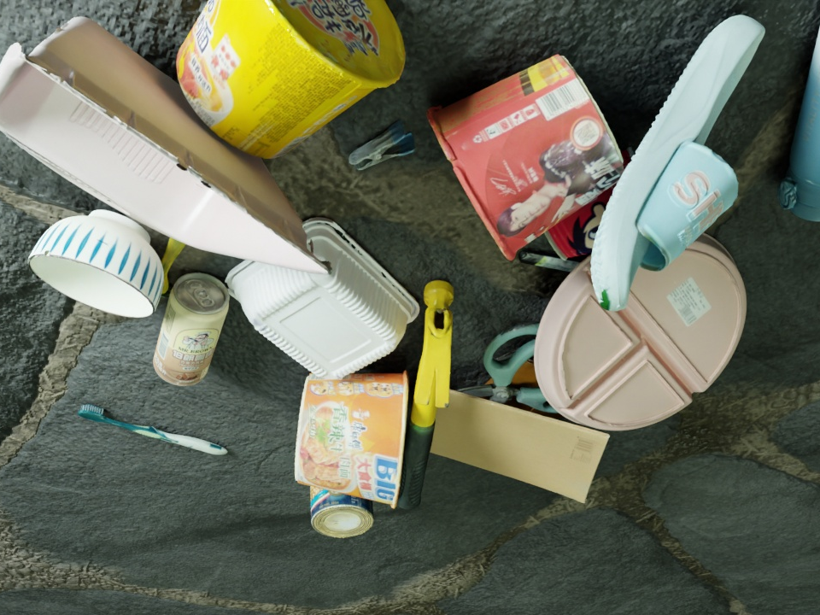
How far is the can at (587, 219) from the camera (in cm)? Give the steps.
Opposite edges: (631, 156), (549, 243)
Actual span ≈ 10.5 cm
Apparent span = √((631 - 549)² + (243 - 156)²) = 120 px
Focal length ≈ 780 px
Distance from the camera = focal length × actual span / apparent span = 780 × 10.5 / 120 = 68.2 cm
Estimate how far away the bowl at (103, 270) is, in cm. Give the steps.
Opposite edges: (28, 263), (161, 263)
Actual span ≈ 11.9 cm
Apparent span = 161 - 28 = 133 px
Distance from the camera = focal length × actual span / apparent span = 780 × 11.9 / 133 = 69.8 cm
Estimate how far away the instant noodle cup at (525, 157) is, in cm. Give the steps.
Opposite edges: (430, 108), (514, 258)
Actual span ≈ 13.4 cm
Apparent span = √((514 - 430)² + (258 - 108)²) = 172 px
Distance from the camera = focal length × actual span / apparent span = 780 × 13.4 / 172 = 60.8 cm
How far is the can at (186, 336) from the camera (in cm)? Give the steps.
Opposite edges: (208, 274), (171, 383)
Actual span ≈ 11.7 cm
Apparent span = √((208 - 171)² + (383 - 274)²) = 115 px
Distance from the camera = focal length × actual span / apparent span = 780 × 11.7 / 115 = 79.4 cm
